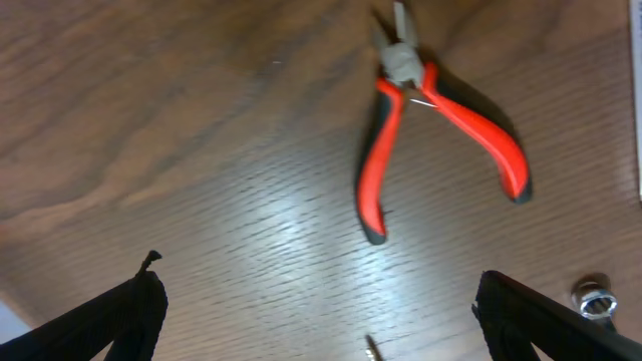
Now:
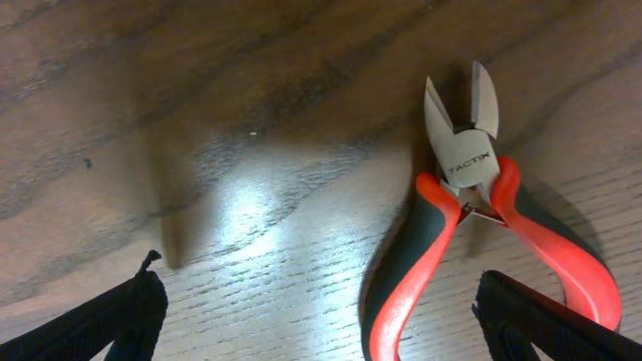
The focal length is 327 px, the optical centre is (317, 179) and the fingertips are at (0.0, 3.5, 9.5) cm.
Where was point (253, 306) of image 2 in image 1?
[281, 188]
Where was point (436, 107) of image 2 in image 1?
[379, 30]
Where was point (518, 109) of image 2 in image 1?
[434, 32]
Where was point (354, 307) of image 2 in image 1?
[349, 187]
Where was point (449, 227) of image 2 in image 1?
[396, 108]
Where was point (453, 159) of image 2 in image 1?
[392, 62]
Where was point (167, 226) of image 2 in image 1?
[225, 130]
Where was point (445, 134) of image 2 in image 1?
[385, 47]
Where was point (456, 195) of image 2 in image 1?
[399, 86]
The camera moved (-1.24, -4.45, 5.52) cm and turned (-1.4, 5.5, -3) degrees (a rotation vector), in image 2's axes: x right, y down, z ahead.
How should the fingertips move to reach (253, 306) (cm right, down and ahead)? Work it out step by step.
Same point in image 1: (281, 188)
Lens distortion: small
Corrected for the turn = (281, 188) rotated by (1.4, -5.5, 3) degrees = (249, 177)
Shift in y = 177 - 306 = -129 px
Pixels from centre = 177 - 179 = -2 px
Depth = (focal length * move down - pixels from centre * move ahead) / shift = (327 * (-4.45) - (-2) * 5.52) / (-129) = (-1455.15 - (-11.04)) / (-129) = -1444.11 / (-129) = 11.2 cm
Right of the camera = (x - centre x) * depth / focal length = (253 - 317) * 11.2 / 327 = -2.2 cm
Down from the camera = (y - centre y) * depth / focal length = (306 - 179) * 11.2 / 327 = 4.3 cm
Offset = (right, down, depth) - fingertips = (-2.2, 4.3, 11.2) - (0.0, 3.5, 9.5) = (-2.2, 0.8, 1.7) cm
If I closed now, would that point be between the fingertips? maybe
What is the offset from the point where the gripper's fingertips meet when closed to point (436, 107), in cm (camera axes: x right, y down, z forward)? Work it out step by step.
Same point in image 1: (379, 30)
Lens distortion: small
Corrected for the turn = (379, 30) rotated by (1.4, -5.5, 3) degrees = (355, 25)
Shift in y = 25 - 107 = -82 px
Pixels from centre = 25 - 179 = -154 px
Depth = (focal length * move down - pixels from centre * move ahead) / shift = (327 * (-4.45) - (-154) * 5.52) / (-82) = (-1455.15 - (-850.08)) / (-82) = -605.07 / (-82) = 7.4 cm
Right of the camera = (x - centre x) * depth / focal length = (436 - 317) * 7.4 / 327 = 2.7 cm
Down from the camera = (y - centre y) * depth / focal length = (107 - 179) * 7.4 / 327 = -1.6 cm
Offset = (right, down, depth) - fingertips = (2.7, -1.6, 7.4) - (0.0, 3.5, 9.5) = (2.7, -5.1, -2.1) cm
If I closed now, would that point be between the fingertips? no
